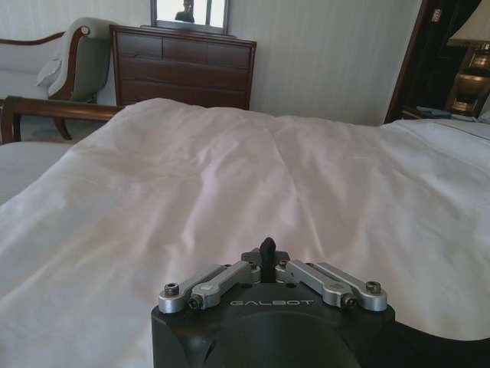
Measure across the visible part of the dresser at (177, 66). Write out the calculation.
Actual size ≈ 114.5 cm
Endpoints: (113, 65), (252, 69)
Size in the image = √((252 - 113)² + (69 - 65)²) = 139 px
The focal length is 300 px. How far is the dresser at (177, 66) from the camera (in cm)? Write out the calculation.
Distance from the camera = focal length · actual size / size in the image = 300 · 114.5 / 139 = 247.1 cm
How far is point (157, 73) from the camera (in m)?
2.50
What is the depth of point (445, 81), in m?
2.94
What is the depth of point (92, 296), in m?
0.31
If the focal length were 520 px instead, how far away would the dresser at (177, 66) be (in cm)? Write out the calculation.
Distance from the camera = focal length · actual size / size in the image = 520 · 114.5 / 139 = 428.3 cm
